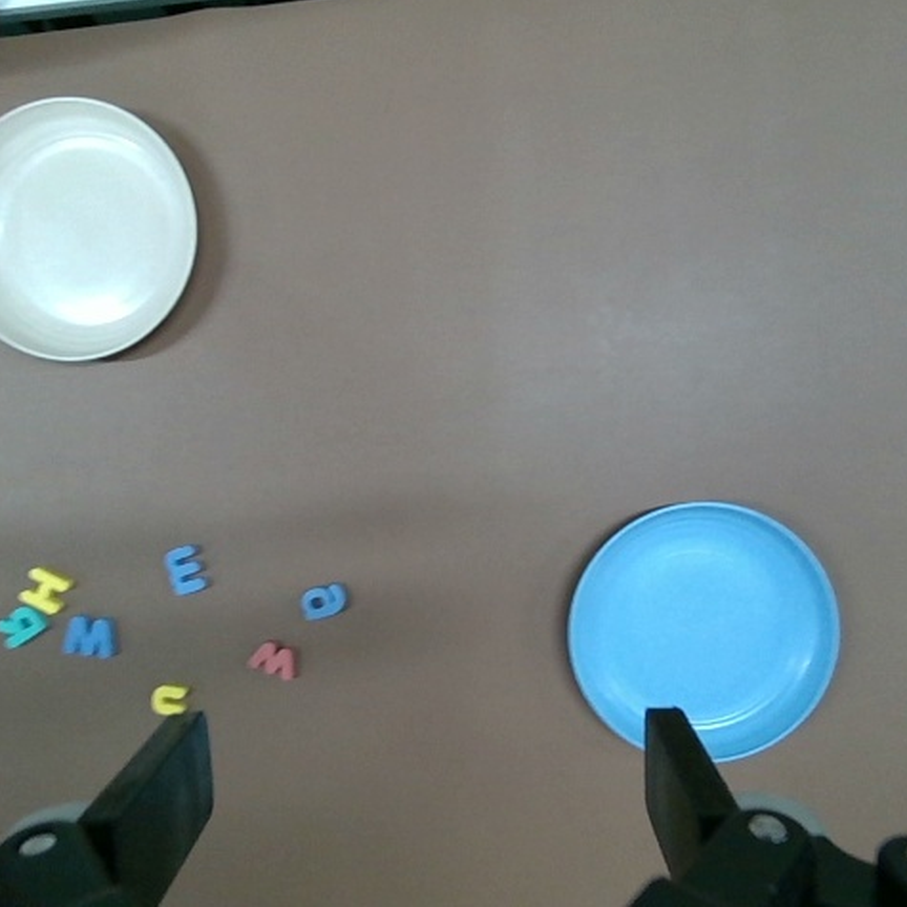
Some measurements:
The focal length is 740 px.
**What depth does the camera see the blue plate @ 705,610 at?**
566 millimeters

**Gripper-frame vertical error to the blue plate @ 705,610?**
Down: 108 millimeters

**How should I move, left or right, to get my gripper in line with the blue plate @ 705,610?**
Right

